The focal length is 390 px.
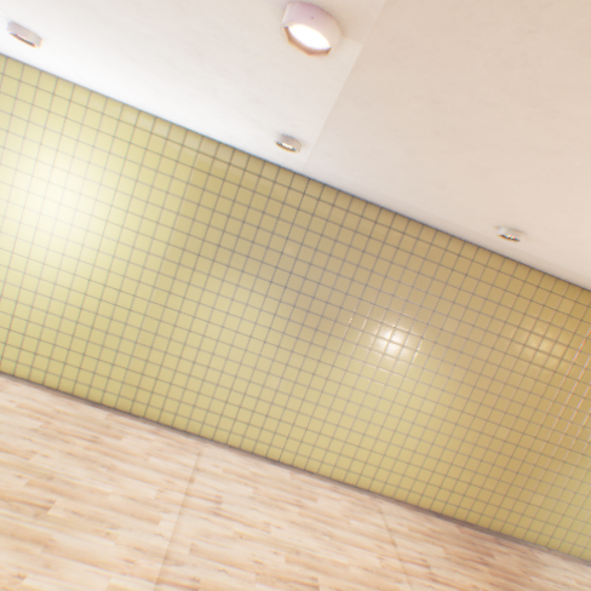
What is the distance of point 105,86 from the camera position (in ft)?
15.8

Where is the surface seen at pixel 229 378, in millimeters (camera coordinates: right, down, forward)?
(-1058, 1333, 6112)

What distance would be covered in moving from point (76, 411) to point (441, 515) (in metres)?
6.24

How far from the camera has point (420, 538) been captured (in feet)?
19.1

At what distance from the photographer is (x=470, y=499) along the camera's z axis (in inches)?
265

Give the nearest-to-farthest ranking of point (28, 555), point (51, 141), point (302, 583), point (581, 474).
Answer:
1. point (28, 555)
2. point (302, 583)
3. point (51, 141)
4. point (581, 474)

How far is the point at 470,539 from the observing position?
248 inches

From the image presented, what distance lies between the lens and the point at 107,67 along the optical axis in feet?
12.9

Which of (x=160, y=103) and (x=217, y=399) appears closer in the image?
(x=160, y=103)

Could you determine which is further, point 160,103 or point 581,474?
point 581,474

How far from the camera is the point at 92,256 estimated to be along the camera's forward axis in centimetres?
569

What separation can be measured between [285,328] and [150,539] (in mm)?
3230

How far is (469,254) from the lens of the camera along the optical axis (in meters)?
6.08

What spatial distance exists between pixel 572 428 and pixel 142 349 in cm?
725

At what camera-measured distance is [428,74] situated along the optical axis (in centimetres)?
195

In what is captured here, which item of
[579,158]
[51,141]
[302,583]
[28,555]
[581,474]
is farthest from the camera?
[581,474]

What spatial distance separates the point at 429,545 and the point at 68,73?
8.16 m

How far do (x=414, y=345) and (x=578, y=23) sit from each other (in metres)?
5.28

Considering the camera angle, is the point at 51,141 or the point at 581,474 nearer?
the point at 51,141

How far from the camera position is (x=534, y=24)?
1.41 metres

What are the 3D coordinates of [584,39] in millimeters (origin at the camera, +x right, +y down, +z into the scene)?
(990, -876, 1393)

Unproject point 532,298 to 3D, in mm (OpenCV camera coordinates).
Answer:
(3739, 61, 6258)

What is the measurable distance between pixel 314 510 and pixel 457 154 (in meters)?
4.96
